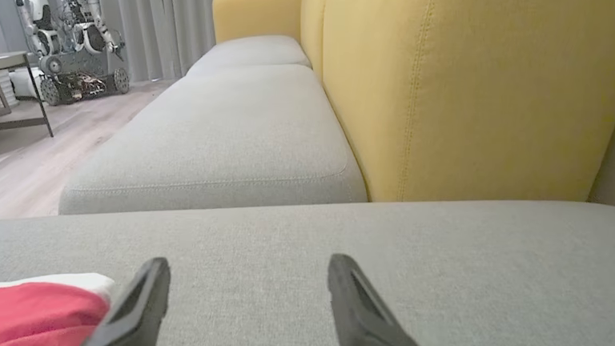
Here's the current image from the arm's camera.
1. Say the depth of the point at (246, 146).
It's roughly 740 millimetres from the lens.
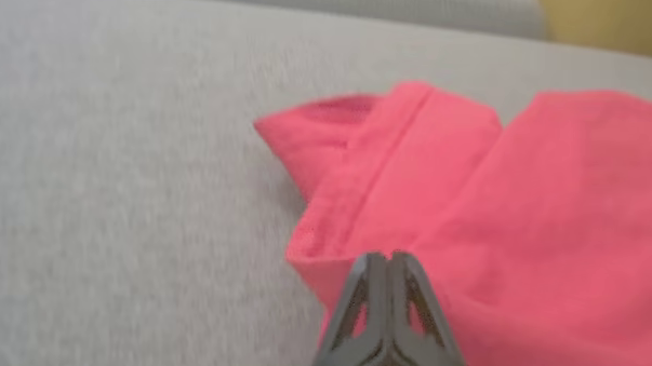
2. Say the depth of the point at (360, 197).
It's roughly 191 millimetres from the lens.
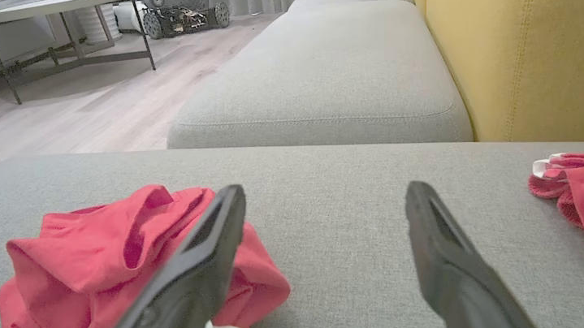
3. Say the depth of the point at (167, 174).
It's roughly 492 millimetres from the lens.
